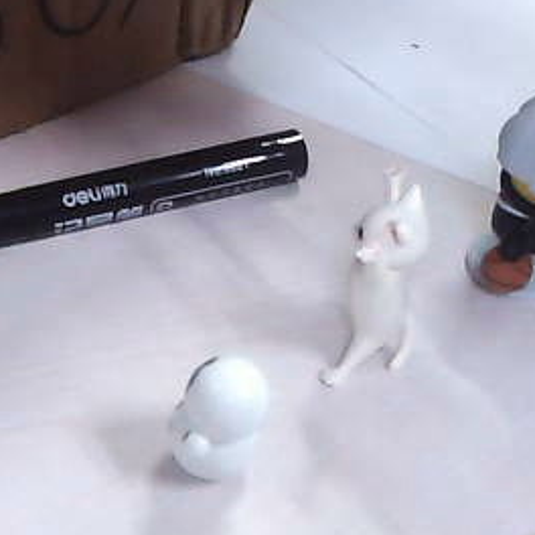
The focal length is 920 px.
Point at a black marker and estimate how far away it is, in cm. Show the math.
Position in the image: (102, 197)
Edges: (95, 173), (107, 226)
Apparent span = √((107 - 95)² + (226 - 173)²) = 54 px
Actual span ≈ 1.8 cm
Depth = focal length · actual span / apparent span = 920 · 1.8 / 54 = 30.7 cm
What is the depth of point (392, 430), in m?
0.252
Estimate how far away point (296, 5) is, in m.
0.438
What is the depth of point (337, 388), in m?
0.262
